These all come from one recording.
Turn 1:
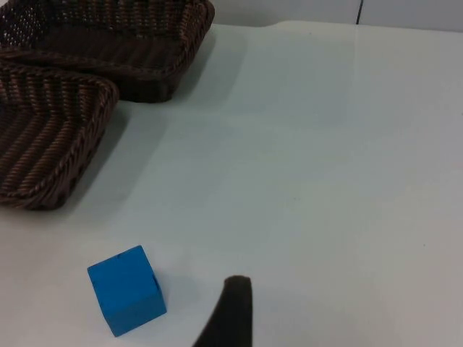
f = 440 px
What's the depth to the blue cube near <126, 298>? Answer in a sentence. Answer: I'd say 365 millimeters.
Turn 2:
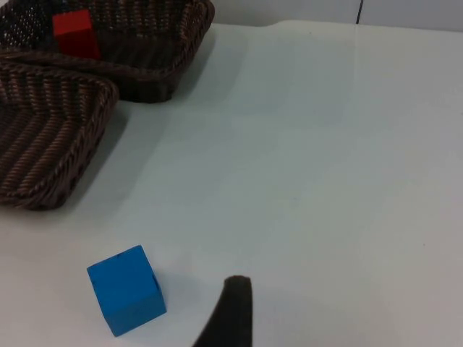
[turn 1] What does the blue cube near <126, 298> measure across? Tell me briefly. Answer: Around 49 millimeters, I'd say.
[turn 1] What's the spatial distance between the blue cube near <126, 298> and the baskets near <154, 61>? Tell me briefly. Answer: approx 375 millimeters
